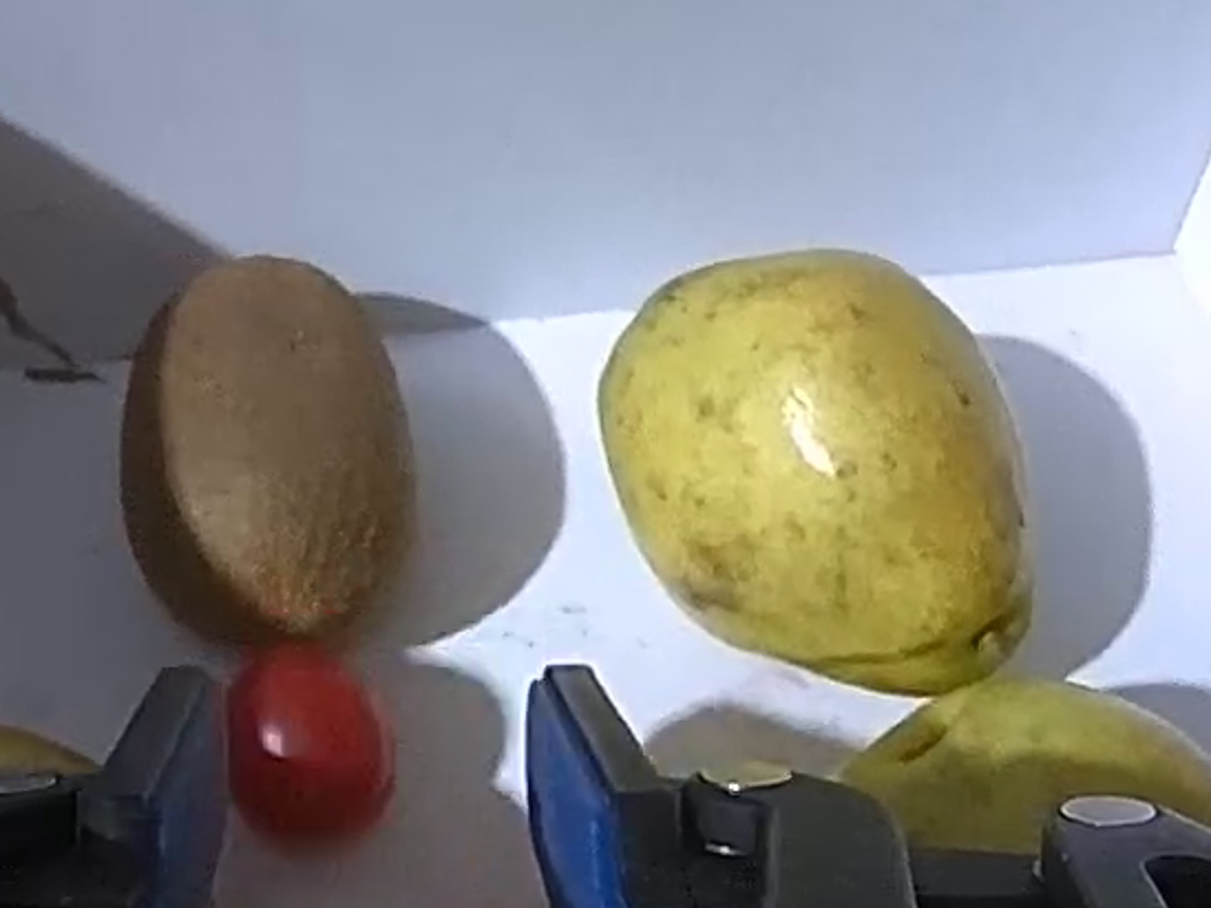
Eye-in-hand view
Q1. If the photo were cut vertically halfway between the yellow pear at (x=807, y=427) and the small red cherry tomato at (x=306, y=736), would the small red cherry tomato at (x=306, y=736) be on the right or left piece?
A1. Left.

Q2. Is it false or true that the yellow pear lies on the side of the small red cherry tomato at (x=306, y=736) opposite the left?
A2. True.

